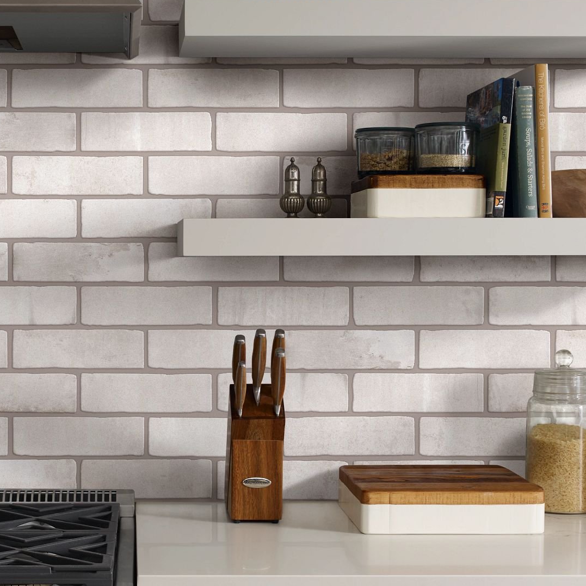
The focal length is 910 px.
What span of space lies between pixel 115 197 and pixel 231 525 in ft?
2.52

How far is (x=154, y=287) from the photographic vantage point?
204 cm

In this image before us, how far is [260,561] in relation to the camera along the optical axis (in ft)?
4.97

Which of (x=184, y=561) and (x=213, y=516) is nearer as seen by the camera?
(x=184, y=561)

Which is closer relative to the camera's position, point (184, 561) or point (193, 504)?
point (184, 561)

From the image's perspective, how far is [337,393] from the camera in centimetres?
205

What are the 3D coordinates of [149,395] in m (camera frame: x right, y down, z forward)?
(-0.32, 0.23, 2.04)

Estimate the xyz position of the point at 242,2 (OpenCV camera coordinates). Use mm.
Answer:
(-96, -558, 1790)

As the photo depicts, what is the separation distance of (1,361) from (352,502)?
2.76 ft

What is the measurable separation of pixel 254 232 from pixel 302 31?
398mm

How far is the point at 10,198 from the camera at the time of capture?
202 cm

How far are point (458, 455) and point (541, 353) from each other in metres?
0.30

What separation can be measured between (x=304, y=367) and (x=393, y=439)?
0.26 m

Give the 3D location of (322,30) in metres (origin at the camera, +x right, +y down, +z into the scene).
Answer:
(0.06, -0.51, 1.79)

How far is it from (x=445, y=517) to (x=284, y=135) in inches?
35.8

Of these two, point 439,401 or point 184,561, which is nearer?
point 184,561

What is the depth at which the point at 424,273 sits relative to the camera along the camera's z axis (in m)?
2.07

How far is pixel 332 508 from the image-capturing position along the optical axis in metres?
1.95

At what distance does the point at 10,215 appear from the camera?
2.02 m

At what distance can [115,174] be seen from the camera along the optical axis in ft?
6.67

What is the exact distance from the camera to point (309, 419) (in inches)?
80.7
